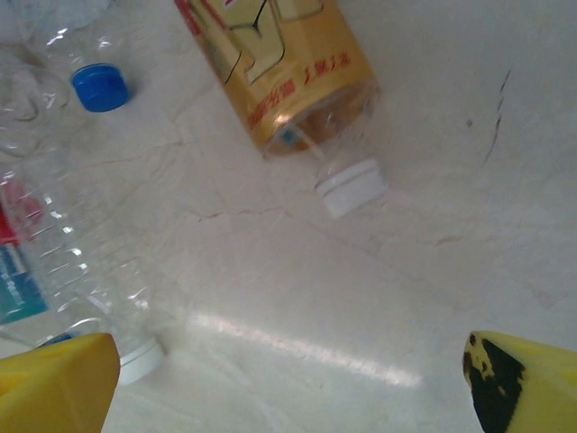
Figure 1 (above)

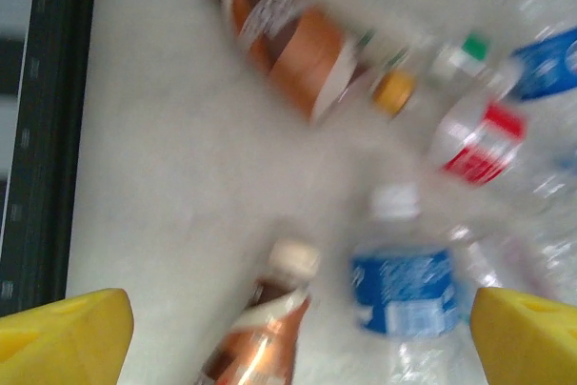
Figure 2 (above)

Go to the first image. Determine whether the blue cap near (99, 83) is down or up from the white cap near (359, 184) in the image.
up

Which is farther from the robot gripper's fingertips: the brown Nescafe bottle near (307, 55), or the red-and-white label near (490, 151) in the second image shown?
the red-and-white label

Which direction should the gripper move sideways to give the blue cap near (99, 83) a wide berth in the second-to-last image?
right

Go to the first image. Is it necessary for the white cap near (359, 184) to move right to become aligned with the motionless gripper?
no

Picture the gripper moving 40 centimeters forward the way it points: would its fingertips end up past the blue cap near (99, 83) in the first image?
yes

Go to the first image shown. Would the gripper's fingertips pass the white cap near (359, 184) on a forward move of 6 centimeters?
no

